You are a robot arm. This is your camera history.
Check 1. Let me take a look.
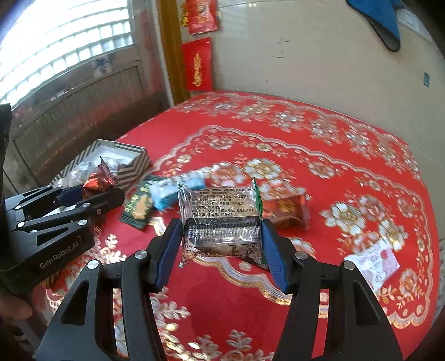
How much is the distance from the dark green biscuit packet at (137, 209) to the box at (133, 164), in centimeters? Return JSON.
{"value_cm": 9.0}
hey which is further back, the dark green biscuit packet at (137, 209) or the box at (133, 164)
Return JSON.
{"value": "box"}
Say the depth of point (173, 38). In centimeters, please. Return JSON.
{"value_cm": 55.4}
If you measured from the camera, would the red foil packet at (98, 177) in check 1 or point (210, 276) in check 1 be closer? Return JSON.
{"value": "red foil packet at (98, 177) in check 1"}
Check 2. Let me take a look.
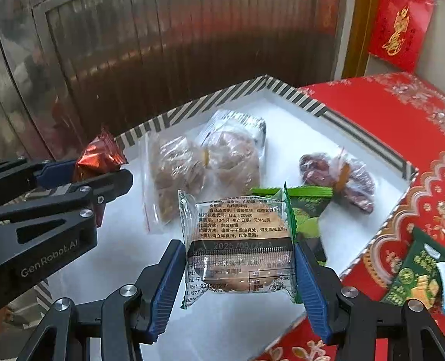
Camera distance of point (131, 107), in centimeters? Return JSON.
{"value_cm": 45.1}
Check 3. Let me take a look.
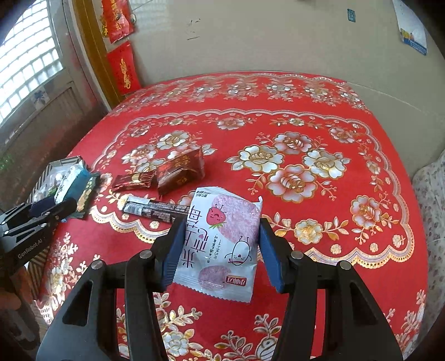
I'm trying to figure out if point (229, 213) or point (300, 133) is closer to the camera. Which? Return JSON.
{"value": "point (229, 213)"}
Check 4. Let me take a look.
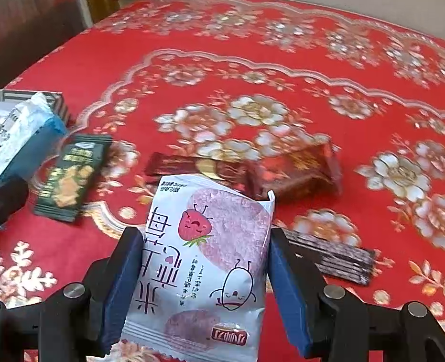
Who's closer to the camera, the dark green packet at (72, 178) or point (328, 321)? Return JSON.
{"value": "point (328, 321)"}
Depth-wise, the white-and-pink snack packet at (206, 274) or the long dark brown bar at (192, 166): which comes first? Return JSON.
{"value": "white-and-pink snack packet"}
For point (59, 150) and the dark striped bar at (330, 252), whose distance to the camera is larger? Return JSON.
{"value": "point (59, 150)"}
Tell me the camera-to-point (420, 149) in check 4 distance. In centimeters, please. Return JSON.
{"value_cm": 25.2}
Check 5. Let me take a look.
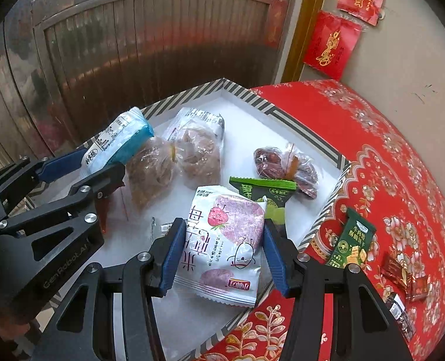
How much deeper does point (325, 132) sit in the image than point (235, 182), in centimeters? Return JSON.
{"value_cm": 10.9}
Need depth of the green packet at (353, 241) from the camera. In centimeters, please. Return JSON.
{"value_cm": 14.8}
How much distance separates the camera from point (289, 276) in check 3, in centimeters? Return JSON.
{"value_cm": 6.4}
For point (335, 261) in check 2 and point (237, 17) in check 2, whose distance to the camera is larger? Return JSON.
{"value": "point (237, 17) in check 2"}
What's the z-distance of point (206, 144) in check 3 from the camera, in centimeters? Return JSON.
{"value_cm": 26.3}
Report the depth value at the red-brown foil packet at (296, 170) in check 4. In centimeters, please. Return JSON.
{"value_cm": 21.1}
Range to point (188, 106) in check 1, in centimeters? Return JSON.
{"value_cm": 53.7}
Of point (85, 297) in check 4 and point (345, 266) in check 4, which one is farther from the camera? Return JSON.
{"value": "point (345, 266) in check 4"}
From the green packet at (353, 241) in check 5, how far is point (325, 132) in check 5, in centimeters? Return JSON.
{"value_cm": 19.0}
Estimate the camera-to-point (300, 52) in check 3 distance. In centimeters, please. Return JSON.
{"value_cm": 39.5}
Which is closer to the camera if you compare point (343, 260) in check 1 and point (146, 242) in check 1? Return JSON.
{"value": "point (343, 260) in check 1"}
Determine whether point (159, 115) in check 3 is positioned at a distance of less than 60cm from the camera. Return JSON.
{"value": true}
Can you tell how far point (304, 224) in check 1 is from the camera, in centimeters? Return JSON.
{"value_cm": 17.5}
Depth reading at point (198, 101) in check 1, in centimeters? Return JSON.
{"value_cm": 56.8}
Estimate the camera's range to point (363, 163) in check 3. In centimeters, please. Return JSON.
{"value_cm": 18.4}
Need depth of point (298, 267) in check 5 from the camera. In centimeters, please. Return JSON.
{"value_cm": 7.0}
